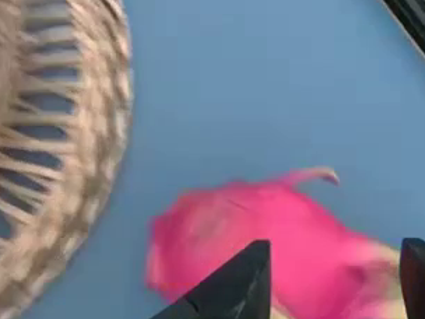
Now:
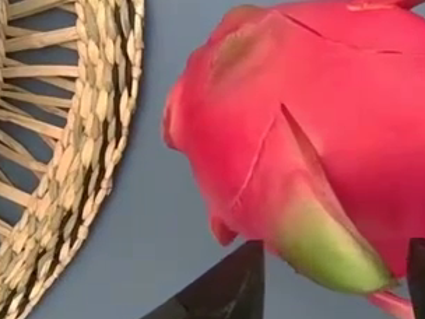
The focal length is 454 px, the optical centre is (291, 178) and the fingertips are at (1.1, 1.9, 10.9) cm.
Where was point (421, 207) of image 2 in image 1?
[320, 300]
